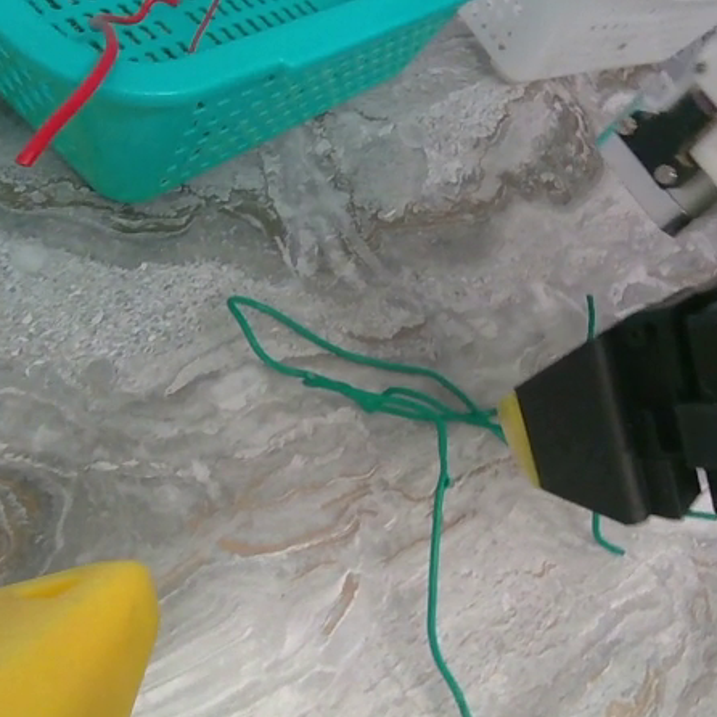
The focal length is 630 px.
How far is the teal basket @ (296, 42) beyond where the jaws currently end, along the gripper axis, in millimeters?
approx. 153 mm
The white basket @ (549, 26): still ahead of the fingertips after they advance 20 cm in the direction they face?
yes
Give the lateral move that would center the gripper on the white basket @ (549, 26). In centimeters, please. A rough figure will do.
right: 5 cm
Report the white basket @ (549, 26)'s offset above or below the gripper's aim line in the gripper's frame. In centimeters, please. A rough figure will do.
up: 9 cm
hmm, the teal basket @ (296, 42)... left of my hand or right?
left
